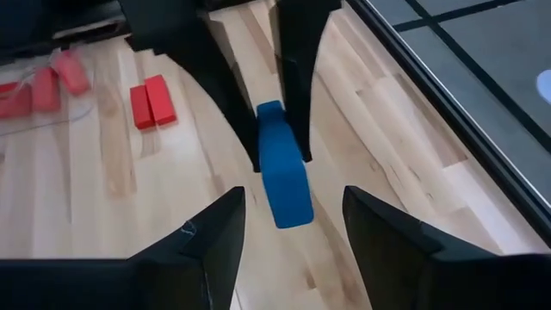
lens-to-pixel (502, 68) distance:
159.1 centimeters
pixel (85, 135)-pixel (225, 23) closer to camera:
pixel (85, 135)
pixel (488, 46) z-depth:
167.5 centimeters
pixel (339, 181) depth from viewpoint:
37.4 centimeters
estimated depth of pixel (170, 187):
37.6 centimeters
